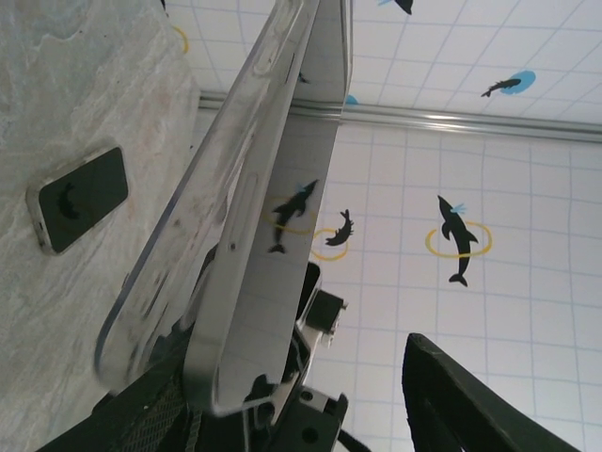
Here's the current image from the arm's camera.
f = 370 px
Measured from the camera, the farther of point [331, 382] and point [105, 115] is point [331, 382].
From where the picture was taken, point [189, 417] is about eight centimetres away.
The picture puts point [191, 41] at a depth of sixty-five centimetres.
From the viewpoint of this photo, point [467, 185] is seventy-eight centimetres away.
